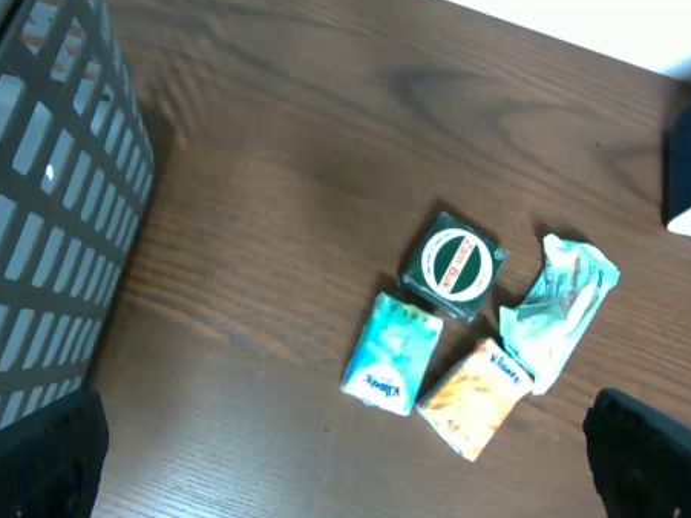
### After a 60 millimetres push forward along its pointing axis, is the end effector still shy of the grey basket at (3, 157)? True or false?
True.

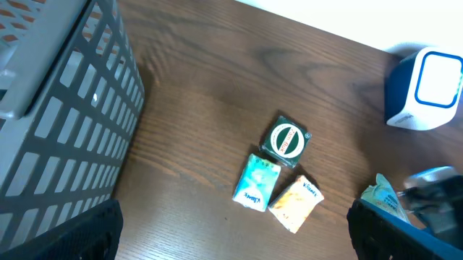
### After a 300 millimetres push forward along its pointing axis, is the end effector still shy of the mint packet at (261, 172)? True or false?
False.

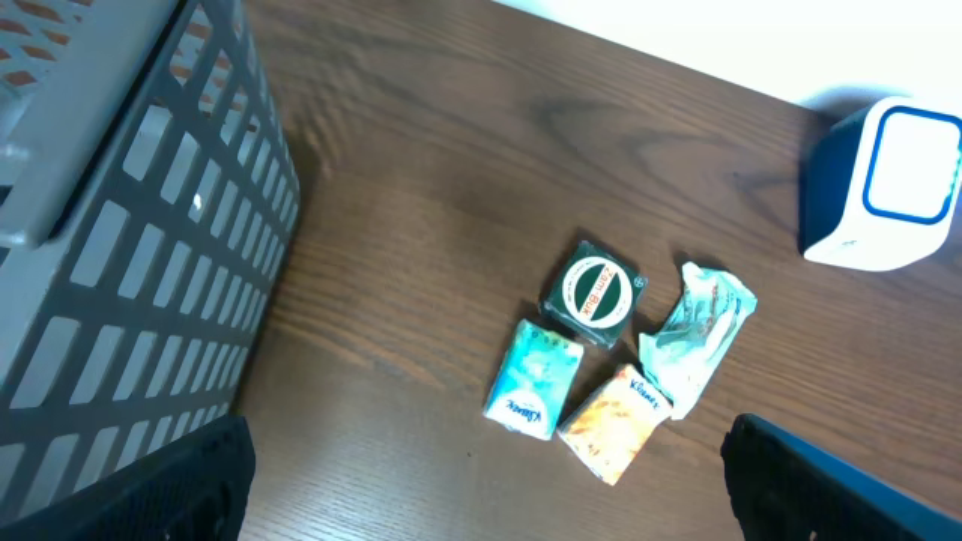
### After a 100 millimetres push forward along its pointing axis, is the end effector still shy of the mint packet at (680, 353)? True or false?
True.

